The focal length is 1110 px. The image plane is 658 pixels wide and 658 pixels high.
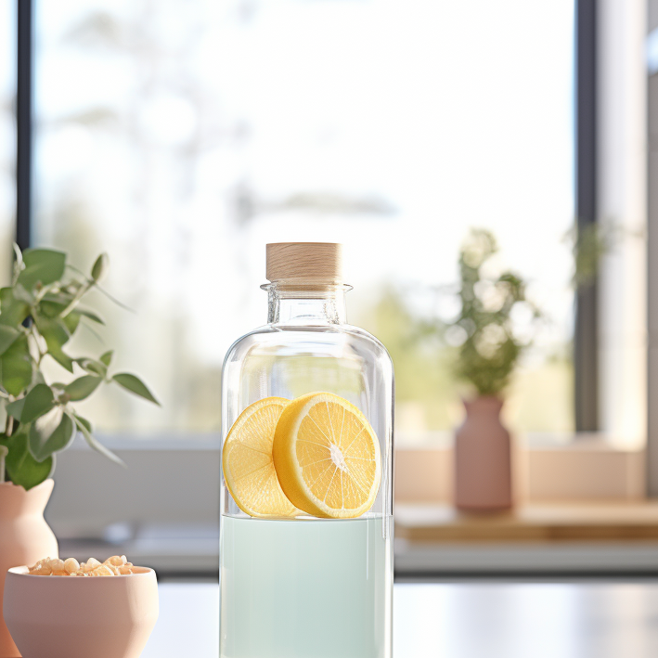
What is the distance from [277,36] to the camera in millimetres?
2869

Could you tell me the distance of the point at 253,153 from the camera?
2852 millimetres

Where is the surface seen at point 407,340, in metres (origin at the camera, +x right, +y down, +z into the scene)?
(0.19, 0.03, 2.65)

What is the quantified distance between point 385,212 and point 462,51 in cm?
47

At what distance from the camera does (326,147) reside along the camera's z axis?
2864mm

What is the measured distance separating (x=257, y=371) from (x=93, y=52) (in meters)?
2.35

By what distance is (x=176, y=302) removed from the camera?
280 cm

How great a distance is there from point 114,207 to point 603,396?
1.33 m

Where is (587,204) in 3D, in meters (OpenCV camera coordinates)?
(0.67, -0.32, 2.91)

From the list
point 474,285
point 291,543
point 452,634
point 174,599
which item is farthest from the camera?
point 474,285

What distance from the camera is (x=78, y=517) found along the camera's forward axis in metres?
2.57

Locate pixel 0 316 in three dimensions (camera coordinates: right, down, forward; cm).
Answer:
(-21, -1, 70)

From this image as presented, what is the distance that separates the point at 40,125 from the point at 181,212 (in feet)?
1.37

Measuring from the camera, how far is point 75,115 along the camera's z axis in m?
2.82

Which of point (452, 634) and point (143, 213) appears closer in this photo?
point (452, 634)

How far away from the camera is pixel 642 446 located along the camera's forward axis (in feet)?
8.78

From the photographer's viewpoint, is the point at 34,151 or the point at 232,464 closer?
the point at 232,464

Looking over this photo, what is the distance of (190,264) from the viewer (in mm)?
2807

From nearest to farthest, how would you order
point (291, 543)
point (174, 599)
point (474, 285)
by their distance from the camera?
point (291, 543)
point (174, 599)
point (474, 285)

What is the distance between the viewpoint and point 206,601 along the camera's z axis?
3.30ft

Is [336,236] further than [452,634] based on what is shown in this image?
Yes

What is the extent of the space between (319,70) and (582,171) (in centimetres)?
73

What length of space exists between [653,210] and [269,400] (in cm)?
217
